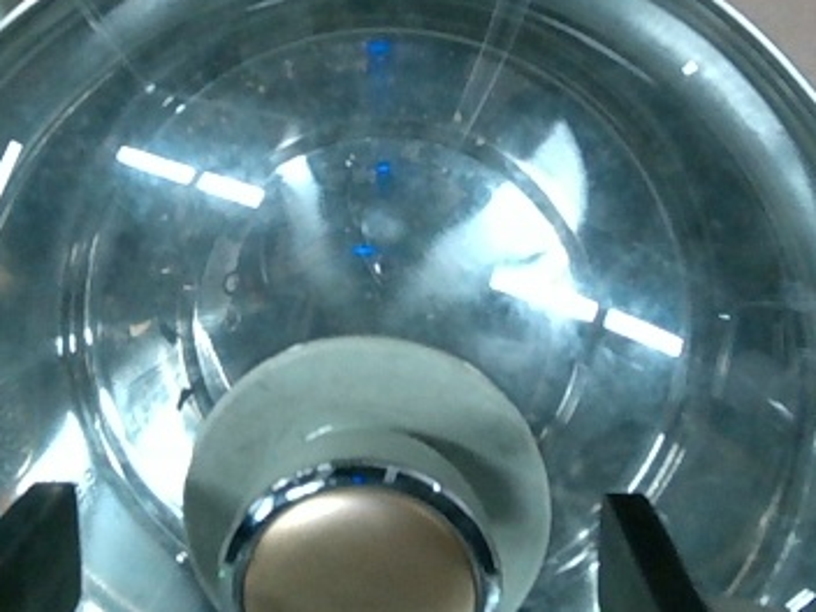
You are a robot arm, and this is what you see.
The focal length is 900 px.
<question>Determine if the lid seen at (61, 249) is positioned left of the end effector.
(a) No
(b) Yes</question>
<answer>b</answer>
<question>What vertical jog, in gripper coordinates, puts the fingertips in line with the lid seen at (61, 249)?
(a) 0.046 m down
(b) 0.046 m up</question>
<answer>b</answer>
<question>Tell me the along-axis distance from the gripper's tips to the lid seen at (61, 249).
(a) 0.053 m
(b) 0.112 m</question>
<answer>a</answer>
